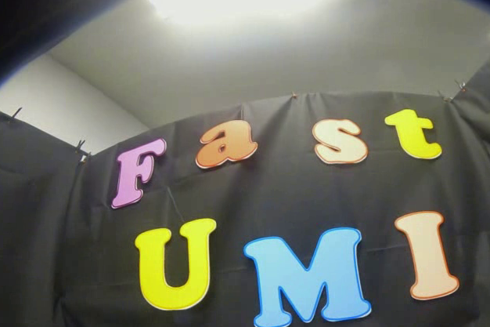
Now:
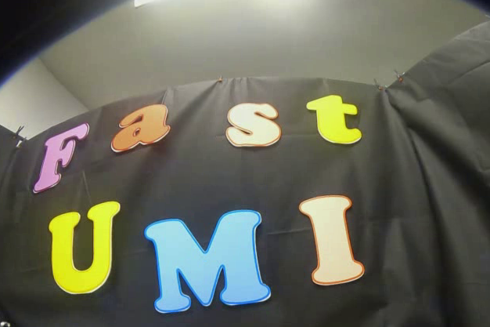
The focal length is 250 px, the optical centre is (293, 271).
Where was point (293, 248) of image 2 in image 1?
[391, 265]
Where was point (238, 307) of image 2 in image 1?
[339, 323]
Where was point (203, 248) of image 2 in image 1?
[305, 265]
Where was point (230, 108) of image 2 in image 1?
[313, 125]
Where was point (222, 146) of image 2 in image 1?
[313, 163]
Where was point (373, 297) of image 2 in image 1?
[466, 310]
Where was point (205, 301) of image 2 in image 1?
[306, 318]
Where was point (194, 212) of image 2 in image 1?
[293, 230]
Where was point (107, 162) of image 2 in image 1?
[194, 179]
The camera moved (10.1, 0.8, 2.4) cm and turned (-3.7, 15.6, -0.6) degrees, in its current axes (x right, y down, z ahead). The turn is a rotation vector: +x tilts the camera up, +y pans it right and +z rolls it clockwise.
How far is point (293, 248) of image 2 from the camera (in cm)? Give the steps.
Match in image 1: (391, 265)
Lens distortion: too large to triangulate
Depth ≈ 74.1 cm
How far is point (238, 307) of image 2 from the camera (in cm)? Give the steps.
Match in image 1: (339, 323)
Lens distortion: too large to triangulate
Depth ≈ 70.2 cm
